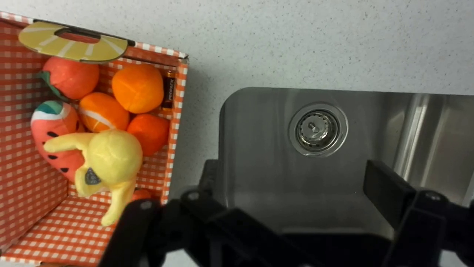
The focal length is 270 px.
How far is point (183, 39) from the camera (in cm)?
32.9
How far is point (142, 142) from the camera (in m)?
0.309
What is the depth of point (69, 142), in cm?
28.1
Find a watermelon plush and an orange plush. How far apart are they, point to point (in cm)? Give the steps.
Watermelon plush: pixel (54, 119), depth ~ 26.8 cm
Orange plush: pixel (137, 81), depth ~ 29.1 cm
Gap across the image ~ 8.4 cm
Depth gap = 29.1 - 26.8 = 2.3 cm
Total distance = sqrt(gap across the image**2 + depth gap**2) = sqrt(8.4**2 + 2.3**2) = 8.7 cm
